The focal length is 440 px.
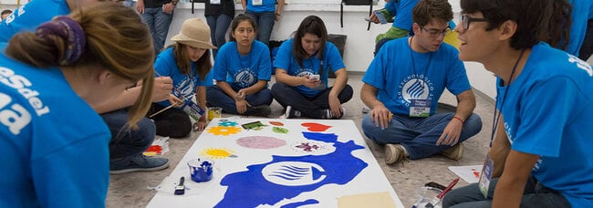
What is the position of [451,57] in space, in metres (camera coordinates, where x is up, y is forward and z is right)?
(0.23, 2.17, 0.77)

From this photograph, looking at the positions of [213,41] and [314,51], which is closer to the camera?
[314,51]

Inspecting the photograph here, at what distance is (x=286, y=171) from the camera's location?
6.01 feet

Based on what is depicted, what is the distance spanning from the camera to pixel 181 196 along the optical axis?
62.5 inches

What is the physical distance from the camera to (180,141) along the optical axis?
92.0 inches

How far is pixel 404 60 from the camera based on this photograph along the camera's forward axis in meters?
2.18

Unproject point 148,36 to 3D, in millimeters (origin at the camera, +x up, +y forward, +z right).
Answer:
(130, 839, -284)

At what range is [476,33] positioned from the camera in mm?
1132

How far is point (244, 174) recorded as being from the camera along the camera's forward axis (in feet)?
5.86

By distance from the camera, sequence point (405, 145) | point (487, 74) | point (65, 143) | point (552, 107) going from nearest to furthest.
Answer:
point (65, 143) < point (552, 107) < point (405, 145) < point (487, 74)

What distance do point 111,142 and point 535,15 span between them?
1.58 m

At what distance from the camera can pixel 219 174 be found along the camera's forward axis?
1.78 m

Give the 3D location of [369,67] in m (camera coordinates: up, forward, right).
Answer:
(0.18, 2.23, 0.37)

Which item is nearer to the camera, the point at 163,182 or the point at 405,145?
the point at 163,182

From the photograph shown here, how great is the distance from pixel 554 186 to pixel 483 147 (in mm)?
1360

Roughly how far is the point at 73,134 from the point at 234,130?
170 cm

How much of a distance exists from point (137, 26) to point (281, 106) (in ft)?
8.08

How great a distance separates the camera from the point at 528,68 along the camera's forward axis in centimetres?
104

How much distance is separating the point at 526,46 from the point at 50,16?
155 cm

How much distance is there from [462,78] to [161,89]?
1.43m

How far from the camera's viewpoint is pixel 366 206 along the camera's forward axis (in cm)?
155

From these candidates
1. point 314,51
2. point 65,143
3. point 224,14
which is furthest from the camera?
point 224,14
